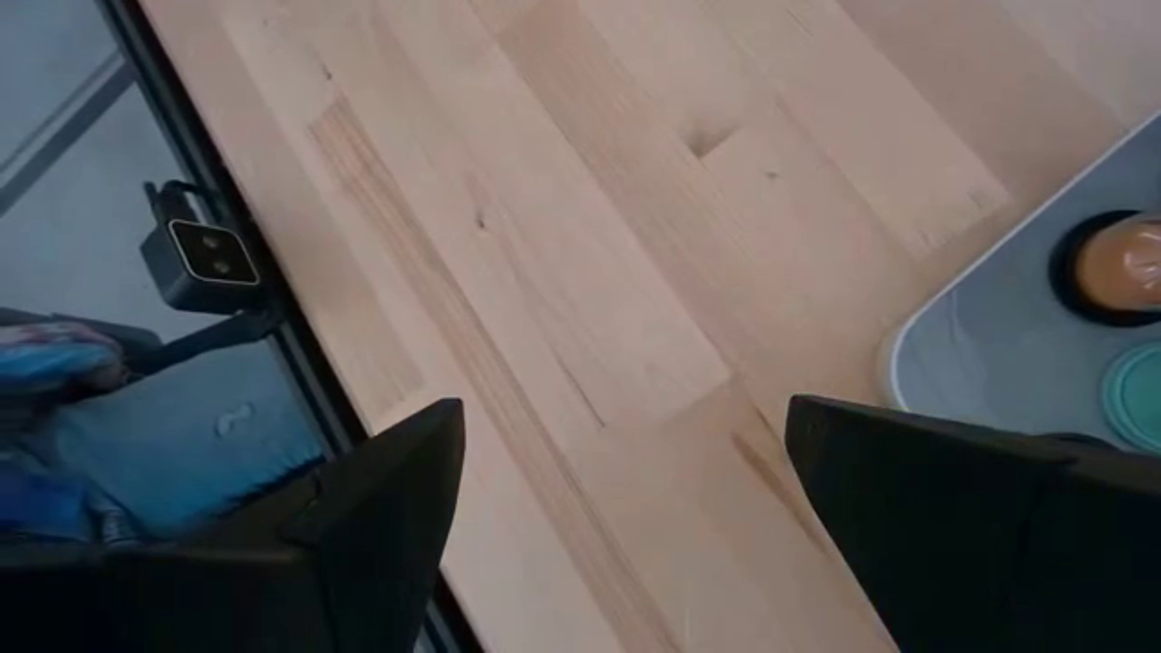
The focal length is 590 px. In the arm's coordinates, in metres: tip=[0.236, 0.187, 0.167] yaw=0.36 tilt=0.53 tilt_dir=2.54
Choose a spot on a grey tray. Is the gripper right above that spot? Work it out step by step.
Grey tray: pixel (998, 361)
Spot straight below the gripper: (722, 389)
Offset right in the image ≈ 0.115 m
Offset up in the image ≈ 0.013 m
Image right, in the arm's axes = (cos(yaw), sin(yaw)) = (cos(0.36), sin(0.36)) = (0.936, 0.352)
Image up, in the arm's axes = (-sin(yaw), cos(yaw)) = (-0.352, 0.936)
Move = offset right · image right + offset up · image up = 0.115 · (0.936, 0.352) + 0.013 · (-0.352, 0.936) = (0.103, 0.053) m
Goal = tip + move = (0.236, 0.187) + (0.103, 0.053) = (0.339, 0.240) m
Distance to move = √(0.103² + 0.053²) = 0.116 m
Lined up (within 0.02 m)? 0.116 ≥ 0.02, so no
